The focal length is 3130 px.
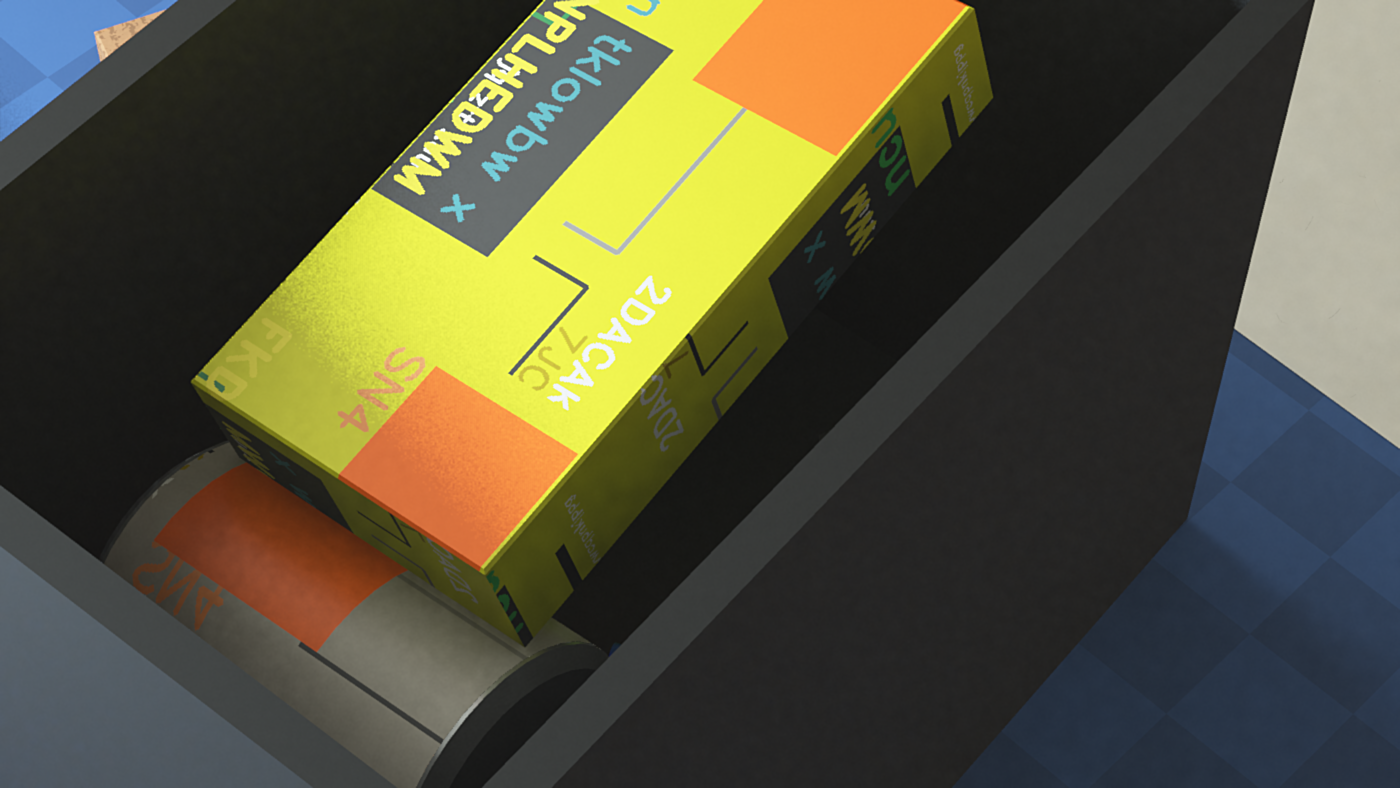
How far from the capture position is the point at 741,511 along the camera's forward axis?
89.8 cm

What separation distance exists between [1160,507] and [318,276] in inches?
10.85

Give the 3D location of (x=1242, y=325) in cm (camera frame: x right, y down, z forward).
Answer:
(30.2, -3.8, 174.1)

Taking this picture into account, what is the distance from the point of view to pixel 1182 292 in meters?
0.769

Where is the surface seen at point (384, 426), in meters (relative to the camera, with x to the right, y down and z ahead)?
(-0.069, 0.007, 0.679)

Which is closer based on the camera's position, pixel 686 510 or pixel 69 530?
pixel 69 530

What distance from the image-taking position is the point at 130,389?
77.2cm

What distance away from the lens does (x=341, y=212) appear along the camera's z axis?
0.809 meters

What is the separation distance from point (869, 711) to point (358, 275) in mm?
161

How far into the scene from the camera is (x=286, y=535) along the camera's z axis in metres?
0.705

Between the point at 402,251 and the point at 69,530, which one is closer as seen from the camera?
the point at 402,251

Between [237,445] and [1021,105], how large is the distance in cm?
22.8

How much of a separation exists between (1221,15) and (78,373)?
0.285m

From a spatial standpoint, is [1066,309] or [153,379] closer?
[1066,309]

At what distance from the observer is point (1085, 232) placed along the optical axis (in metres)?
0.681

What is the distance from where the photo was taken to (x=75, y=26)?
3.311 feet

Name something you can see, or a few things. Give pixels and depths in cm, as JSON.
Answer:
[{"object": "box", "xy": [585, 275], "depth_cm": 68.9}]

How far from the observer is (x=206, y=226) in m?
0.760
